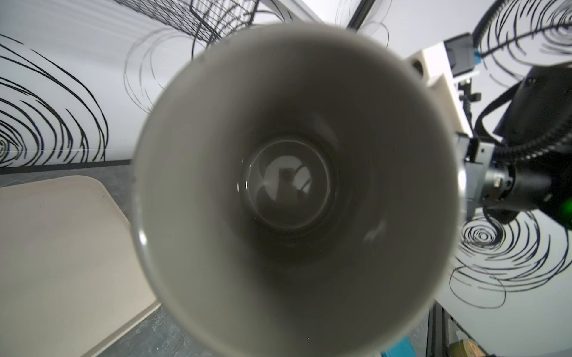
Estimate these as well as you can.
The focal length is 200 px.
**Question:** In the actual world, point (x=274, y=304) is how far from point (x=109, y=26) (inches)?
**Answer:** 18.4 inches

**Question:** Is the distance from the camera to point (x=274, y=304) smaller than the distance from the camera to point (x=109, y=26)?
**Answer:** yes

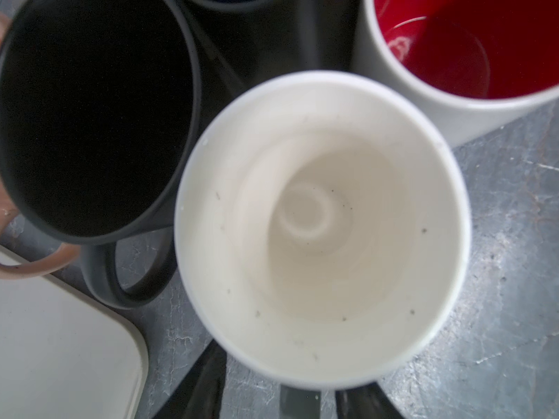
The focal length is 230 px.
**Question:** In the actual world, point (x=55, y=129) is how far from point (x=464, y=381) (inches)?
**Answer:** 10.2 inches

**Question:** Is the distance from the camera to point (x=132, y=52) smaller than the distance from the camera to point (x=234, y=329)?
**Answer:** no

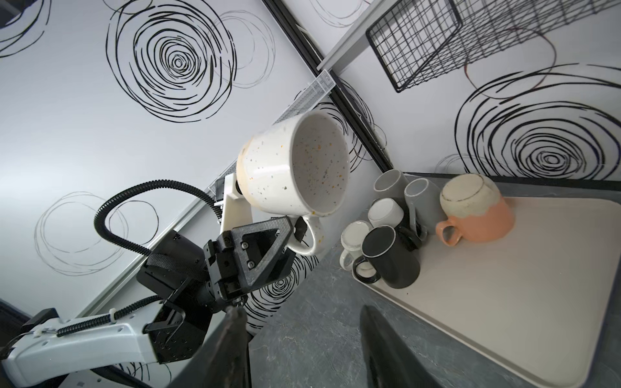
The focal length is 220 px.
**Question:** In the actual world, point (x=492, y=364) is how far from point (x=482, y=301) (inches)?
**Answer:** 3.2 inches

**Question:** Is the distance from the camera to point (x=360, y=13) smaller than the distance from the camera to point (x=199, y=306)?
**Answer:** no

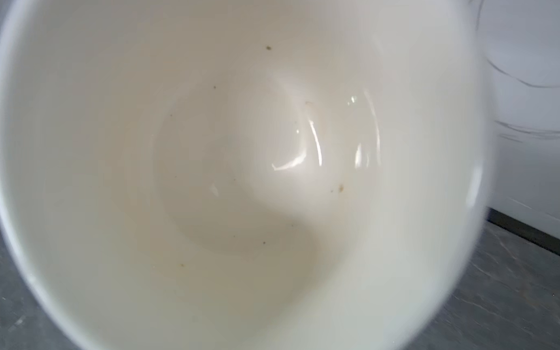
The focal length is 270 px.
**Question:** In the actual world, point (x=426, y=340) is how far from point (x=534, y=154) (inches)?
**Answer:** 9.3 inches

